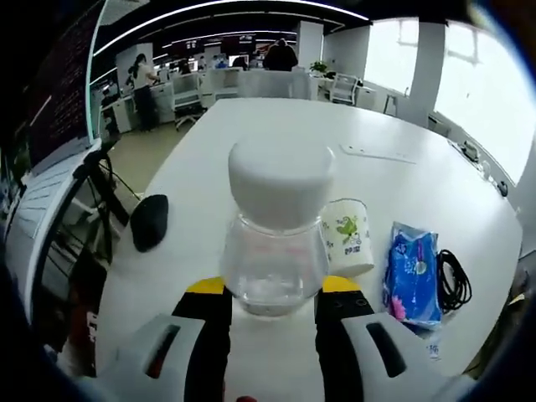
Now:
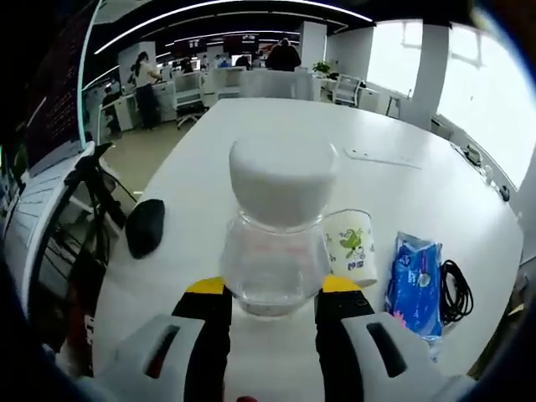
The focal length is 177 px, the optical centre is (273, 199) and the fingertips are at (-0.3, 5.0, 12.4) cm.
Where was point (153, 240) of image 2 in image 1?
[157, 234]
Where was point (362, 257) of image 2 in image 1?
[358, 242]
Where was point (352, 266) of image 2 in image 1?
[349, 251]
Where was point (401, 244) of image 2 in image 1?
[397, 233]
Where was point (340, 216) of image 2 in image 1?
[336, 205]
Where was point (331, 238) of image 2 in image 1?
[328, 226]
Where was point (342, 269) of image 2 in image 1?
[339, 254]
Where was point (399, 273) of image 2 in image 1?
[395, 260]
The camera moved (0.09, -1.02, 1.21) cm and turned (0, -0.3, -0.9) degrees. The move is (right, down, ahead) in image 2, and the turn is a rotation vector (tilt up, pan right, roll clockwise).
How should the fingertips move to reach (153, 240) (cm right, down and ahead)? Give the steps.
Match in image 1: (157, 234)
Lens distortion: too large to triangulate
Depth ≈ 19.4 cm
Right of the camera ≈ -16.0 cm
Down from the camera ≈ 5.5 cm
Offset = (right, down, depth) - fingertips = (-16.0, 5.5, 19.4) - (-0.3, 5.0, 12.4) = (-15.7, 0.5, 7.0) cm
Is that point where the fingertips would close? no
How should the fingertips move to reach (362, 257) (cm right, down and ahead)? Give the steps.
Match in image 1: (358, 242)
Lens distortion: too large to triangulate
Depth ≈ 14.8 cm
Right of the camera ≈ 8.5 cm
Down from the camera ≈ 5.5 cm
Offset = (right, down, depth) - fingertips = (8.5, 5.5, 14.8) - (-0.3, 5.0, 12.4) = (8.8, 0.5, 2.4) cm
Is that point where the fingertips would close? no
